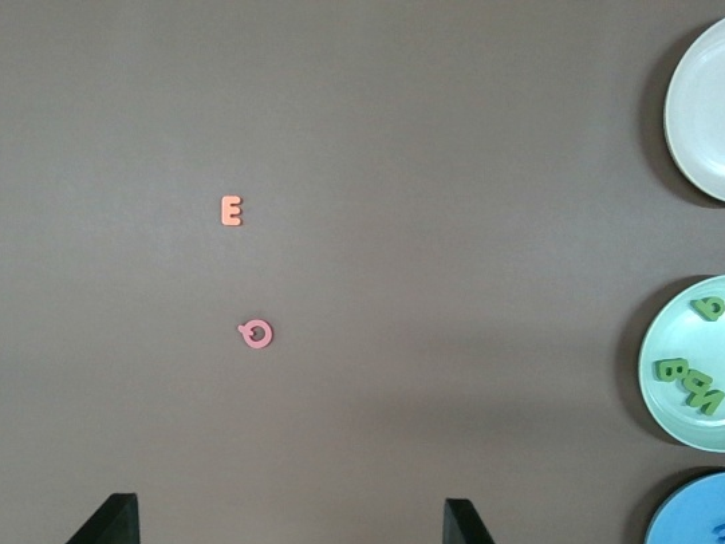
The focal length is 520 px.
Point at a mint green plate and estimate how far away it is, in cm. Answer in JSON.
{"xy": [714, 347], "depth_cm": 57.8}
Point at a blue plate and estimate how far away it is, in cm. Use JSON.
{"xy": [697, 543], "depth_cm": 60.6}
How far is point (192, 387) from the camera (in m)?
0.603
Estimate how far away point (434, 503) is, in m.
0.612
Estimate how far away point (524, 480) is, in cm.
60.6
